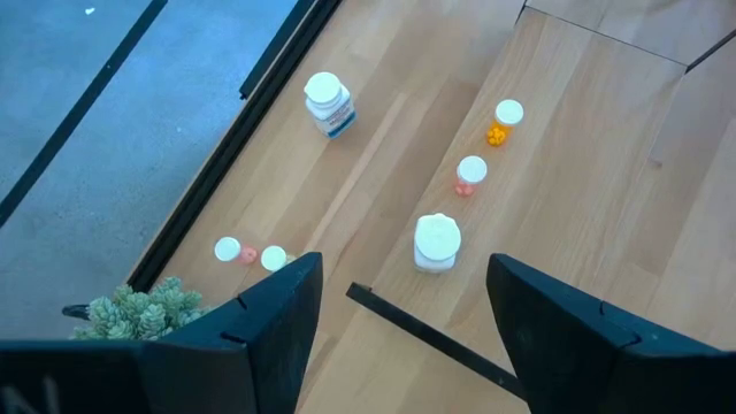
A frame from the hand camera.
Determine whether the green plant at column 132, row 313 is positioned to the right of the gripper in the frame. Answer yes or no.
no
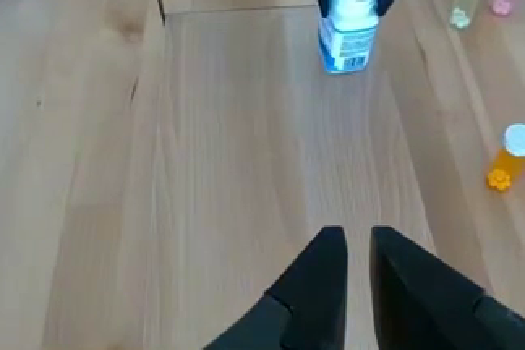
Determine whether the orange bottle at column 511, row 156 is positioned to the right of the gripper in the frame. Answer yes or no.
yes
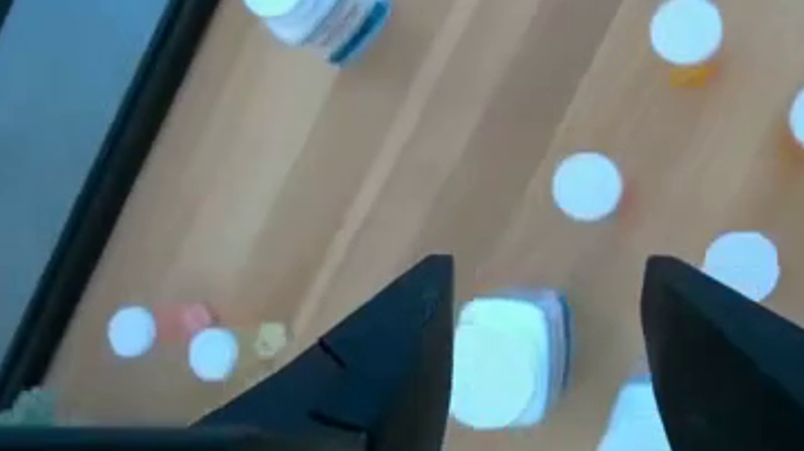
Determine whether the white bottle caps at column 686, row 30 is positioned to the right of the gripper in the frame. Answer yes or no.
yes
